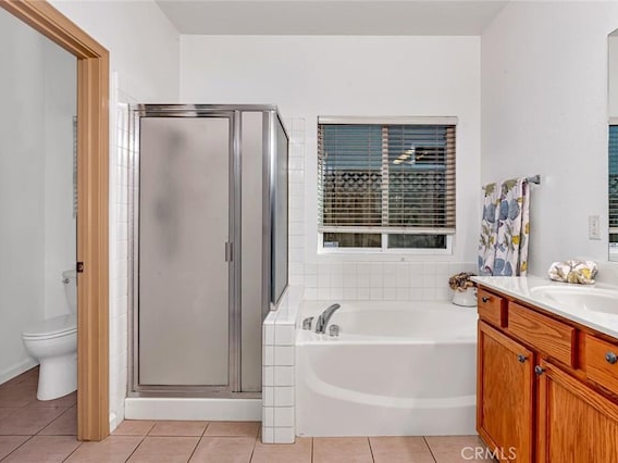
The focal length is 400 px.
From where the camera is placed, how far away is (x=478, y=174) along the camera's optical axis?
3127 millimetres

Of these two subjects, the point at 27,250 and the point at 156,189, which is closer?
the point at 156,189

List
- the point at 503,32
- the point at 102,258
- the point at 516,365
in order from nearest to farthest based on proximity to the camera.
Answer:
the point at 516,365, the point at 102,258, the point at 503,32

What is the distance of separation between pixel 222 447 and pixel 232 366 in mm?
430

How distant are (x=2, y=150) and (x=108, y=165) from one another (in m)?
1.26

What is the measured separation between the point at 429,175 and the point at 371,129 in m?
0.59

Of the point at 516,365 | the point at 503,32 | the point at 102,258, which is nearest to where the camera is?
the point at 516,365

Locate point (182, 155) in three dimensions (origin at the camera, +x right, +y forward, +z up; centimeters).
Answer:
(-73, 228, 43)

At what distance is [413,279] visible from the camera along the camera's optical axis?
10.3 feet

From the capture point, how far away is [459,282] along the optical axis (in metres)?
2.98

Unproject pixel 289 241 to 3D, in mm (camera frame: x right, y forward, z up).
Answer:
(-150, 3127, -81)

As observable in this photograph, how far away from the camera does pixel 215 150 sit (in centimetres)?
227

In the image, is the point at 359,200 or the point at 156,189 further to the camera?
the point at 359,200

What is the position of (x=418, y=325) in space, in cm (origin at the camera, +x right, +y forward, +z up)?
(81, 295, -70)

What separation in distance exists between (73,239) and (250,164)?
1.82 metres

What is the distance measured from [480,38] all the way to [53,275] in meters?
3.83

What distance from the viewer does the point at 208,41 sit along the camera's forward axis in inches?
123

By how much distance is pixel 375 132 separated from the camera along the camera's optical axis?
3.19m

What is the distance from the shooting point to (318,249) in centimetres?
318

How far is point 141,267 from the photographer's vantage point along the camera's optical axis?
2.29 metres

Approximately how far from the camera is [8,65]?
109 inches

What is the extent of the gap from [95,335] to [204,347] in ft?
1.88
